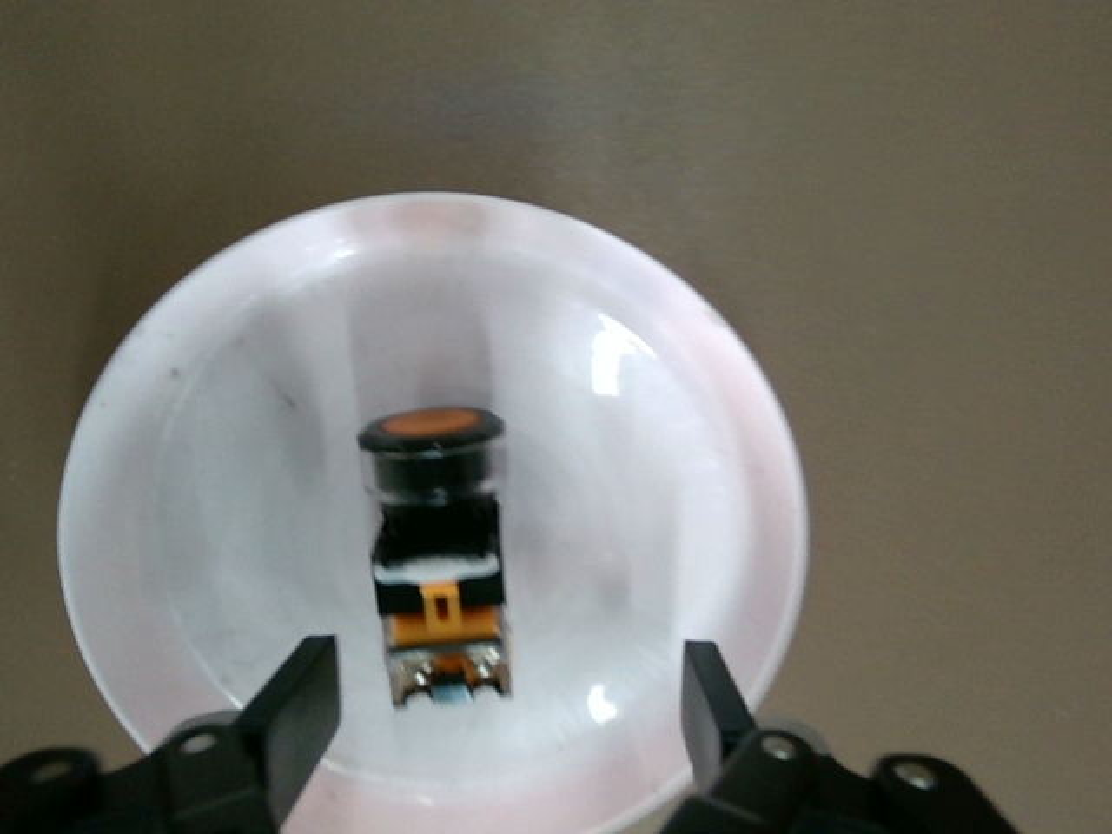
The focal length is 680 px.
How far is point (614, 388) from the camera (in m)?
0.176
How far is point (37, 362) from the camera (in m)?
0.165
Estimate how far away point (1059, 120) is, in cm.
17.5
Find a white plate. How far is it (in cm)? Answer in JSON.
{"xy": [218, 516], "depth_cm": 17.5}
